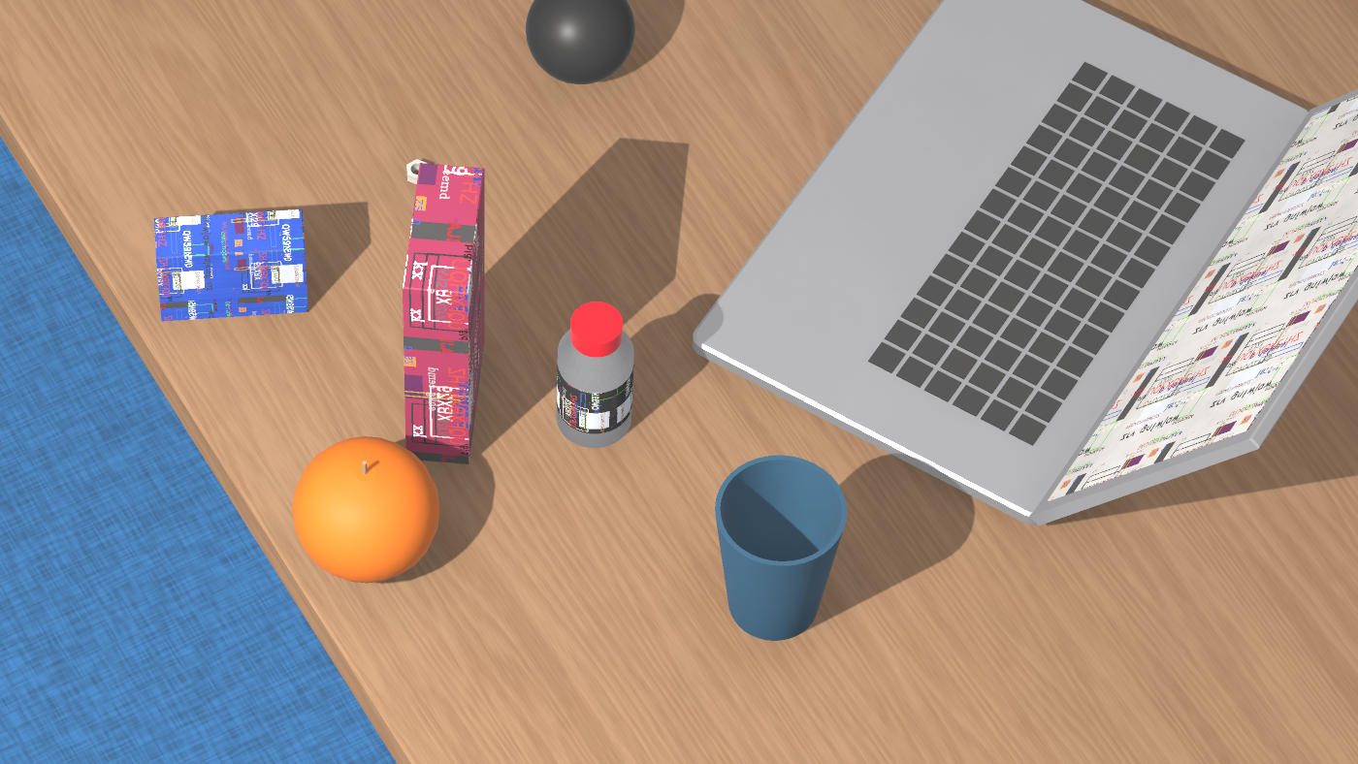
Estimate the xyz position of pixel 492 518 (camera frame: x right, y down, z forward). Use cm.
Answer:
(-10.8, 7.9, 318.1)

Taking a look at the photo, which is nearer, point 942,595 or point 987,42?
point 942,595

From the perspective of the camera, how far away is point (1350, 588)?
3171 mm

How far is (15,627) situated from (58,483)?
13.4cm

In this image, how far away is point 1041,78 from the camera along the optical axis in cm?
335.8

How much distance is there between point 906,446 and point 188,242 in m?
0.434

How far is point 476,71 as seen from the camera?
3364 mm

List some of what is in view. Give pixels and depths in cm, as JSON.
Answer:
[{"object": "laptop", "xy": [1054, 260], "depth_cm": 328.0}, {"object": "box", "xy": [443, 312], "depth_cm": 307.6}]

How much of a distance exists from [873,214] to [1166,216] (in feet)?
0.576

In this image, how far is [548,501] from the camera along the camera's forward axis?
318.8cm

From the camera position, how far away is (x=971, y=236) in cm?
329.0

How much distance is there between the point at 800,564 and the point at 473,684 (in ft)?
0.676

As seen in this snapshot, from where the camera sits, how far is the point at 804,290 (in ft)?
10.707

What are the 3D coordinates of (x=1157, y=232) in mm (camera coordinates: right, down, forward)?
(286, -90, 3294)

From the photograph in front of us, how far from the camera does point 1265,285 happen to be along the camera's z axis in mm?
3168

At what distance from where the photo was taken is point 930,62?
336.3 centimetres
